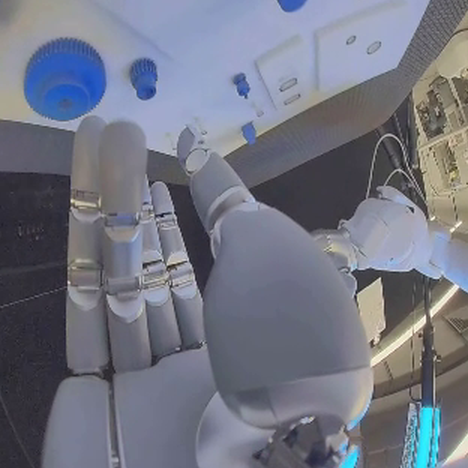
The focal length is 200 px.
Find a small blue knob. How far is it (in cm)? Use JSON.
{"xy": [144, 77], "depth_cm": 13.0}
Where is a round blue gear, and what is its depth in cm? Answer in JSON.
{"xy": [63, 78], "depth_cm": 9.2}
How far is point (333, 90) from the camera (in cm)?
25.8
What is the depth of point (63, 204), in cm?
58.9
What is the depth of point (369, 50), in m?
0.169
